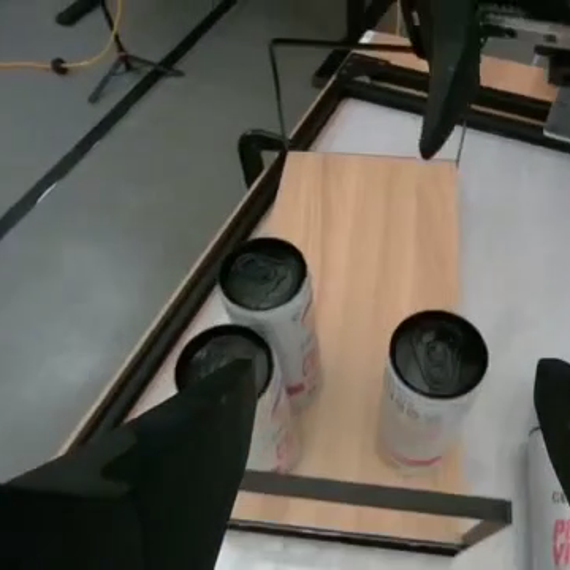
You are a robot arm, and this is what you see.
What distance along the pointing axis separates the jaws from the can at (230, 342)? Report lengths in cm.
Approximately 16.4 cm.

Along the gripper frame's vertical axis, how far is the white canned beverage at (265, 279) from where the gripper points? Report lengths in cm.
You'd move 4.5 cm down.

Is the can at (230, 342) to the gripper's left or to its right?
My answer: left.

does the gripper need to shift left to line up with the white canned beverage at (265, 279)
yep

